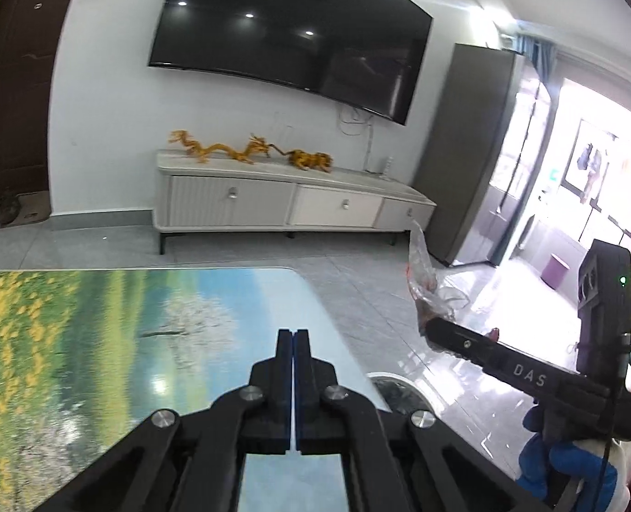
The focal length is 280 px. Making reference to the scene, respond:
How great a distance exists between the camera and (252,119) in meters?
1.278

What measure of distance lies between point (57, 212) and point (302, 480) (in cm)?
158.0

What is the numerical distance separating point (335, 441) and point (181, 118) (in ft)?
4.574

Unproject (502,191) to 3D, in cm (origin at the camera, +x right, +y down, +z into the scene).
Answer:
(143.9, -49.7, 177.0)

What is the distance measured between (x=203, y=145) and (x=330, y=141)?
0.736 m

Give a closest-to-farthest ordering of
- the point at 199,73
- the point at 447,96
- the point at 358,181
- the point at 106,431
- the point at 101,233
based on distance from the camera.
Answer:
1. the point at 106,431
2. the point at 199,73
3. the point at 101,233
4. the point at 358,181
5. the point at 447,96

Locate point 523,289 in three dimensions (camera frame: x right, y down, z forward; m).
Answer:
(2.033, 0.308, 2.174)

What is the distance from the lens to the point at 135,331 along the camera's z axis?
0.268 meters

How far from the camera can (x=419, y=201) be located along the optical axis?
1.826 m

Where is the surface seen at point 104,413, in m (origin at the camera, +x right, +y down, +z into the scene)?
(-0.191, 0.146, 0.175)

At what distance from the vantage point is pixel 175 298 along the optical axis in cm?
33.4

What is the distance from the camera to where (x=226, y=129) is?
1242 millimetres

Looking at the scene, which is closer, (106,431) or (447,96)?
(106,431)

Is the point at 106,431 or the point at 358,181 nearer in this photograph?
the point at 106,431

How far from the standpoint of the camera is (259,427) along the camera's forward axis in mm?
67

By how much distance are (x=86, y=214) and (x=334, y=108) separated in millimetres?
1474

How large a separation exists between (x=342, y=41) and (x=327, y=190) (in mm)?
848

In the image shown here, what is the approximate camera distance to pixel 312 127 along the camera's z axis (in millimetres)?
1470

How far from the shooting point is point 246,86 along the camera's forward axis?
1.161m

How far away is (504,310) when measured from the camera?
5.485ft

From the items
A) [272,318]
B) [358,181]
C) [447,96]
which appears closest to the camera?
[272,318]

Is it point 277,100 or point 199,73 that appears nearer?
point 199,73

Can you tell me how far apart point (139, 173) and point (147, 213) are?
0.725ft
